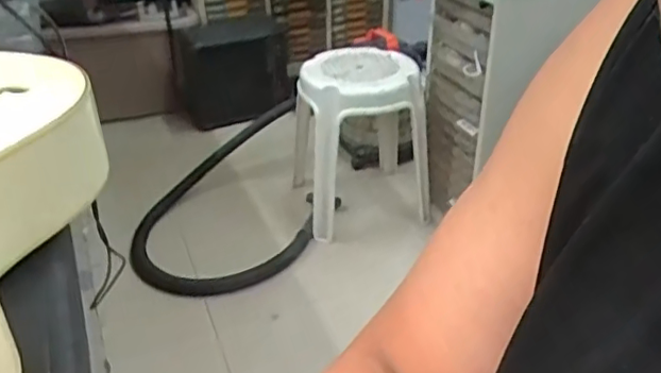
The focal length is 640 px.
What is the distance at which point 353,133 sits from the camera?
6.443 feet

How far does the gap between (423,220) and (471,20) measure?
1.975 feet

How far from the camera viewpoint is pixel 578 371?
0.241 meters

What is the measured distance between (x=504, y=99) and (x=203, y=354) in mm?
902

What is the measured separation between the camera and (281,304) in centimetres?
153.6

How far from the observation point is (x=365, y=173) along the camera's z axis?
203.0cm

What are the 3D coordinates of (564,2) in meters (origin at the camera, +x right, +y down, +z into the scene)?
(0.581, -0.455, 1.579)

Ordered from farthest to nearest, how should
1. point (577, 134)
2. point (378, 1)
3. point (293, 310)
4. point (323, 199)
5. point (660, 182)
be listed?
point (378, 1) → point (323, 199) → point (293, 310) → point (577, 134) → point (660, 182)

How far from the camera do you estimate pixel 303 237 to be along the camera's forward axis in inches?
67.54

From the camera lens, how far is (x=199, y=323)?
1.419 metres

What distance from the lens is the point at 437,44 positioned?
164.5 centimetres

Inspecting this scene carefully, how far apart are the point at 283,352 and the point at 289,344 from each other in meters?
0.023

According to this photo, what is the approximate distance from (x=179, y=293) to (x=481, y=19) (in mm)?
950

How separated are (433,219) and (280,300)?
56.4 cm

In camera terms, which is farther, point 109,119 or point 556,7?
point 109,119

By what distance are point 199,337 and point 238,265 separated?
513 mm

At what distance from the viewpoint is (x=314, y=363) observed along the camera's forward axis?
1518 millimetres

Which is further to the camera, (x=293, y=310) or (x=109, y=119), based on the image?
(x=109, y=119)

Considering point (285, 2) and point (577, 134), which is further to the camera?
point (285, 2)

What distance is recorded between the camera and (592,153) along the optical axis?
9.95 inches

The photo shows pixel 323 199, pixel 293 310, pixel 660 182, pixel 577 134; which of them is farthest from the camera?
pixel 323 199

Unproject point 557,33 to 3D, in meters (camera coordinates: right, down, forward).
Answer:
(0.568, -0.383, 1.596)

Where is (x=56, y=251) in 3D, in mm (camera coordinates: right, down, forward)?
(-215, 51, 499)
